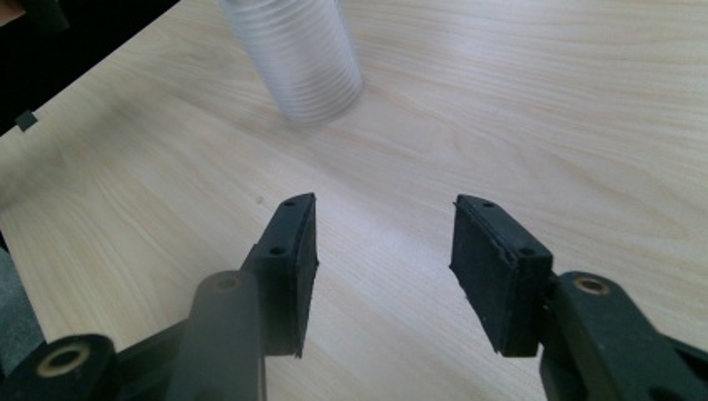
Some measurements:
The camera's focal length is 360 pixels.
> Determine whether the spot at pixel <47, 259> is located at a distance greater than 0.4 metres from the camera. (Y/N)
N
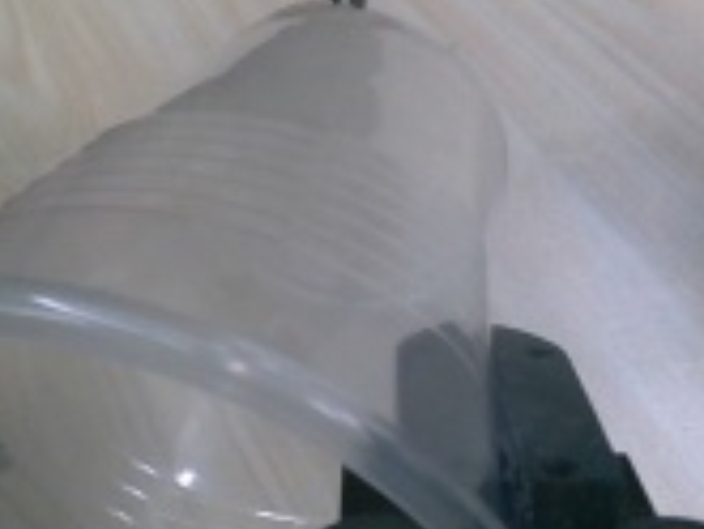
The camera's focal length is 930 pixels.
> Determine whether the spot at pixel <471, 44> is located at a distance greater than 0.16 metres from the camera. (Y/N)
Y
